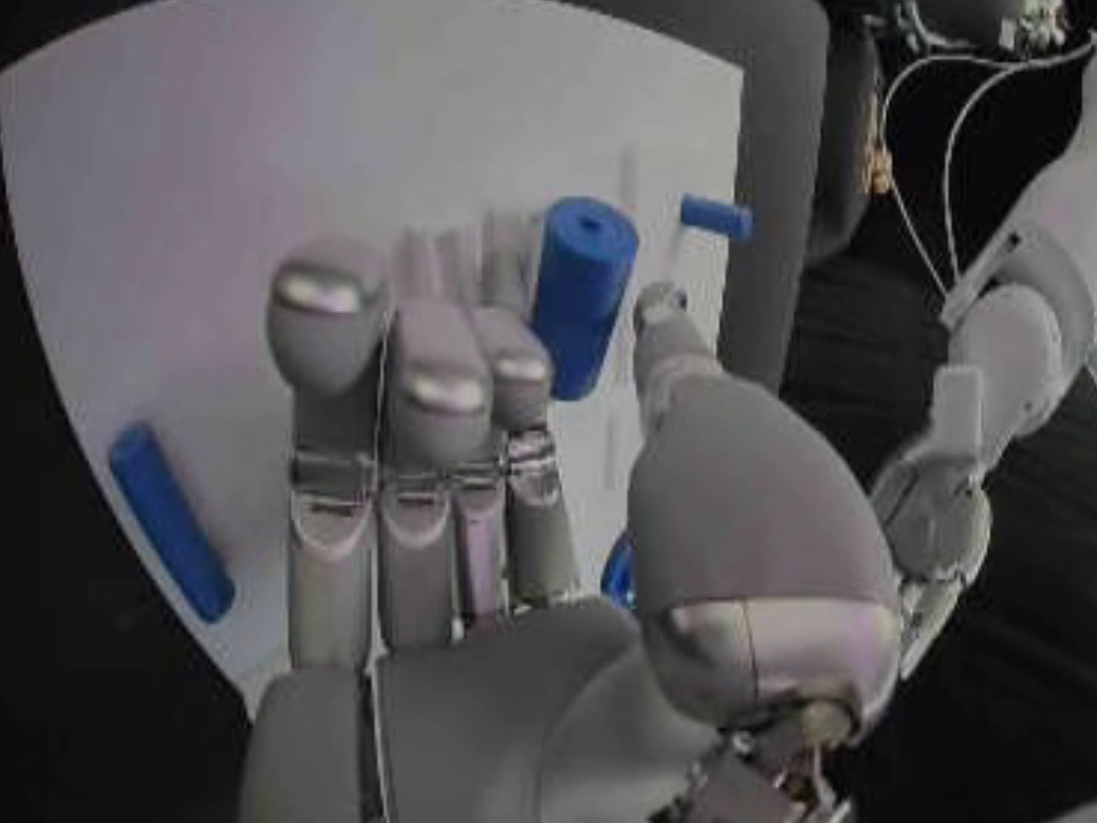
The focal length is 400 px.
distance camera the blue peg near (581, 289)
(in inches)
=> 5.3 in or so.
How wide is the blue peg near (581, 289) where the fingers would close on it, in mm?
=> Probably around 29 mm.
